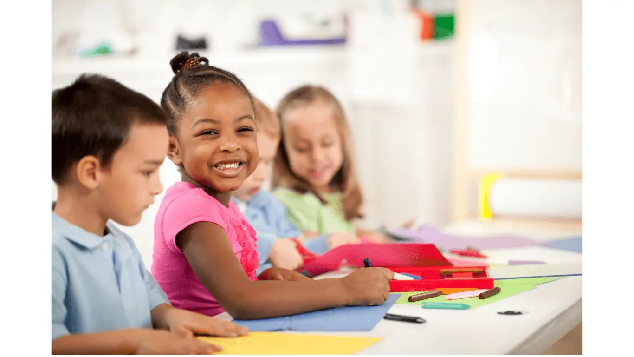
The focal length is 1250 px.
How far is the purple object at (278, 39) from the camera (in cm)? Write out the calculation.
Endpoints: (259, 37), (345, 35)
True size ~ 37.7 cm
Size in pixels = sqrt((345 - 259)**2 + (37 - 35)**2) = 86 px
Distance = focal length * true size / size in pixels = 1250 * 37.7 / 86 = 548.0 cm
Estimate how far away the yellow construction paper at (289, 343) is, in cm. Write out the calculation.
Endpoints: (198, 338), (380, 338)
True size ~ 30.2 cm
Size in pixels = 380 - 198 = 182 px
Distance = focal length * true size / size in pixels = 1250 * 30.2 / 182 = 207.4 cm
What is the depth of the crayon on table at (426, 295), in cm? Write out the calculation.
Endpoints: (407, 300), (442, 292)
True size ~ 6.6 cm
Size in pixels = sqrt((442 - 407)**2 + (300 - 292)**2) = 36 px
Distance = focal length * true size / size in pixels = 1250 * 6.6 / 36 = 229.2 cm
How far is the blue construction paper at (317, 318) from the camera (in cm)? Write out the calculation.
Endpoints: (235, 323), (400, 294)
True size ~ 29.2 cm
Size in pixels = sqrt((400 - 235)**2 + (323 - 294)**2) = 168 px
Distance = focal length * true size / size in pixels = 1250 * 29.2 / 168 = 217.3 cm
